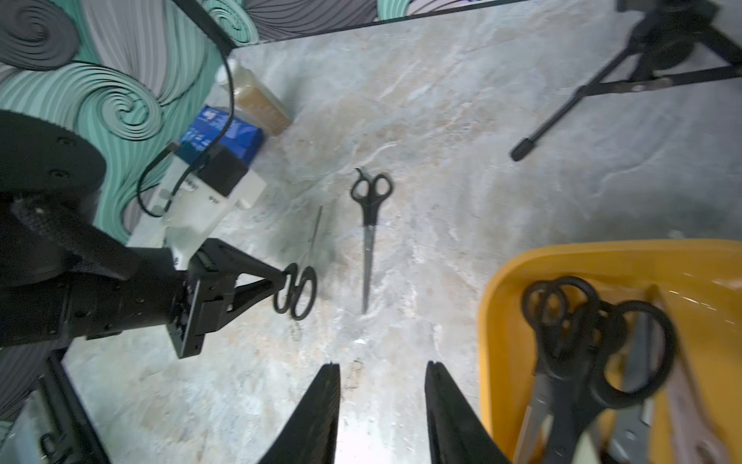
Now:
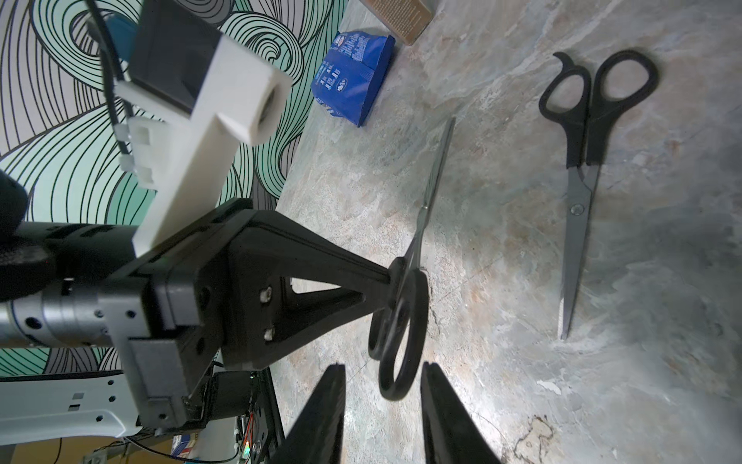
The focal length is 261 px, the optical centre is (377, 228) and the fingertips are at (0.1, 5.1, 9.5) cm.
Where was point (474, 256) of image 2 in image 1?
[322, 280]
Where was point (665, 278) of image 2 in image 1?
[397, 274]
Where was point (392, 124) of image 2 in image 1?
[262, 191]
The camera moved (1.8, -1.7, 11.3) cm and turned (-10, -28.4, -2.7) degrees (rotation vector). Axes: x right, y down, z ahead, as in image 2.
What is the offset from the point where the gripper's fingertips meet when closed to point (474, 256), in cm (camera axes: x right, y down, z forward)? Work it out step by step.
In image 1: (322, 280)
Lens distortion: small, but non-square pixels can throw off triangulation
Estimated depth ≈ 18.9 cm
Right of the camera = (x - centre x) · depth / focal length = (474 - 377) · 18.9 / 261 = 7.0 cm
Down from the camera = (y - centre y) · depth / focal length = (256 - 228) · 18.9 / 261 = 2.0 cm
Offset = (right, down, depth) - fingertips = (7.0, 2.0, 18.9) - (0.1, 5.1, 9.5) = (6.9, -3.1, 9.4) cm
If I closed now, would that point be between the fingertips? no
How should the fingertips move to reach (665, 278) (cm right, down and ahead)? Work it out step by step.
In image 1: (397, 274)
Lens distortion: small
With the camera's turn undone = (397, 274) rotated by (10, 28.4, 2.7) degrees = (542, 236)
Shift in x = 542 - 665 = -123 px
Pixels from centre = 542 - 377 = 165 px
Depth = (focal length · move right - pixels from centre · move ahead) / shift = (261 · 1.8 - 165 · 11.3) / (-123) = (469.8 - 1864.5) / (-123) = -1394.7 / (-123) = 11.3 cm
Right of the camera ≈ 12.5 cm
Down from the camera ≈ 2.0 cm
Offset = (right, down, depth) - fingertips = (12.5, 2.0, 11.3) - (0.1, 5.1, 9.5) = (12.4, -3.1, 1.8) cm
If I closed now, would that point be between the fingertips? no
